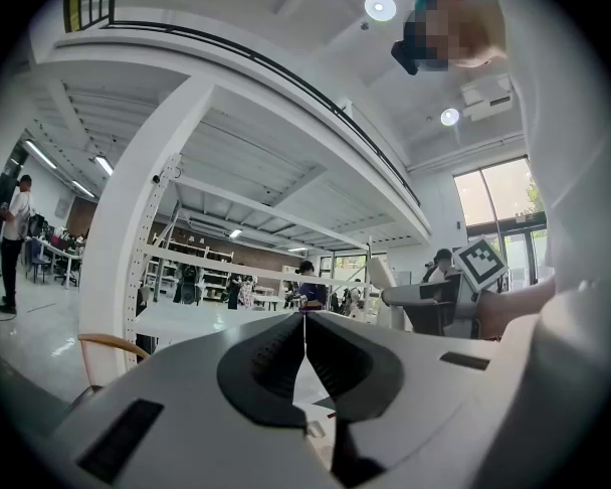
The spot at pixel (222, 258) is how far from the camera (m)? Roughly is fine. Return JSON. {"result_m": 4.5}
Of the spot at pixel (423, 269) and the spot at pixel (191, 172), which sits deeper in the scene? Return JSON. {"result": "spot at pixel (423, 269)"}
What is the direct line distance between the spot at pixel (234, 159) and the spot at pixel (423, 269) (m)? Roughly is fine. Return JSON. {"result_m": 4.9}
